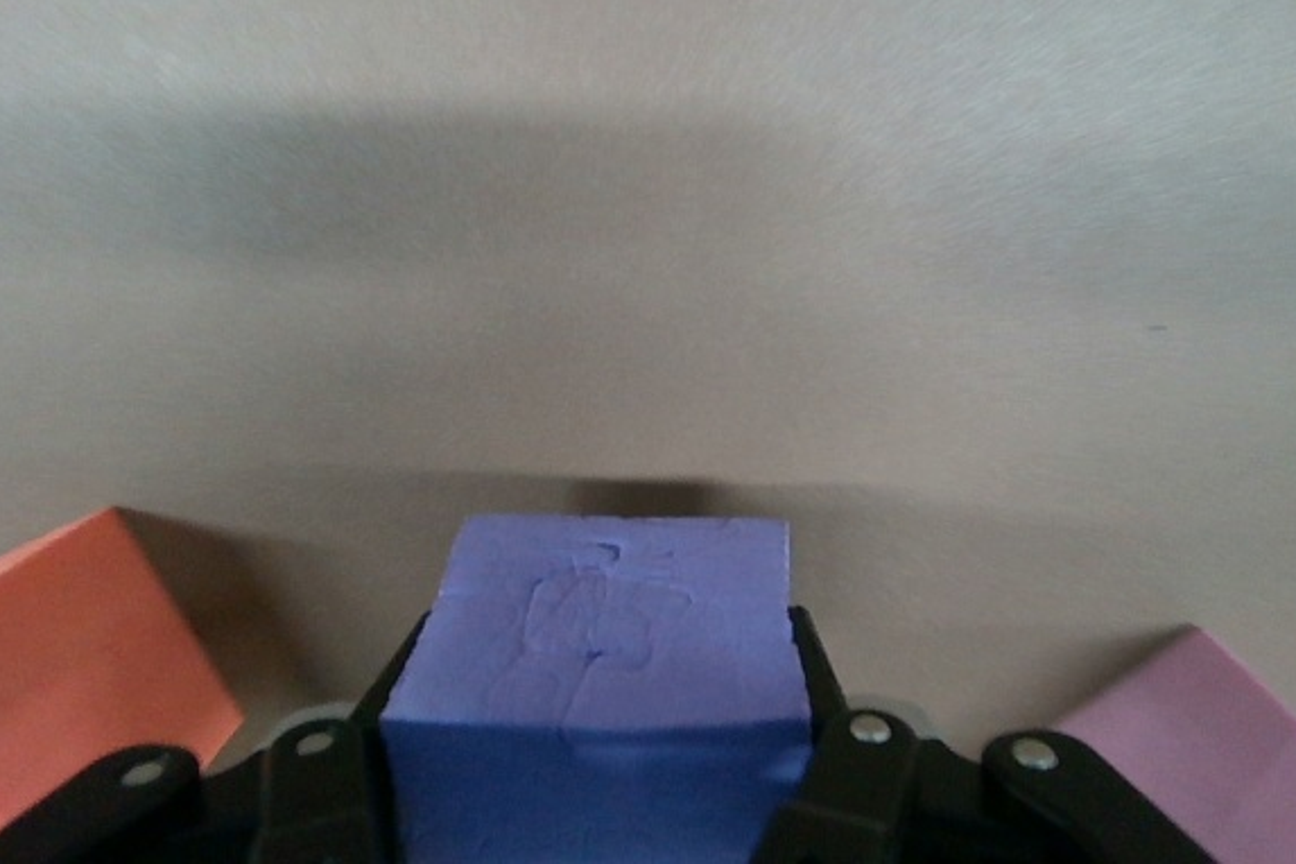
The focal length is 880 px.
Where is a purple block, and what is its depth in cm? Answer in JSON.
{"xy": [595, 704], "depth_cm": 12.0}
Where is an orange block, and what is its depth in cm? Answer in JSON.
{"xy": [73, 659], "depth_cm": 17.8}
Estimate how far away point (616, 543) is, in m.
0.154
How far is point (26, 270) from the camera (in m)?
0.187
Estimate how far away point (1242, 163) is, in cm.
17.0
